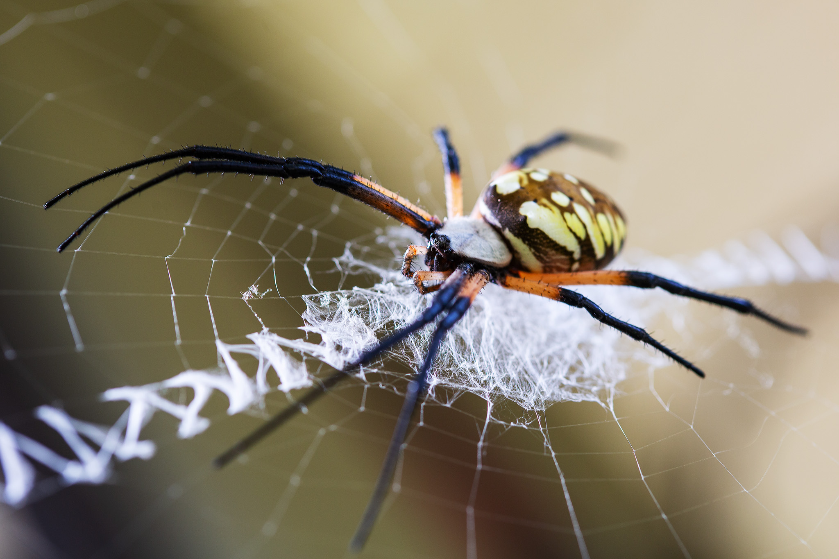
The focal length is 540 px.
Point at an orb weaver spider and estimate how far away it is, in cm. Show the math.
Pixel: (461, 257)
Opposite edges: (67, 240), (801, 328)
Span in the image = √((801 − 67)² + (328 − 240)²) = 739 px
Actual span ≈ 7.0 cm
Depth = focal length × actual span / span in the image = 540 × 7.0 / 739 = 5.1 cm
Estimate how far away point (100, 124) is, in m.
0.064
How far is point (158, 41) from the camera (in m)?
0.071
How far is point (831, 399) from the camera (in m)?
0.074
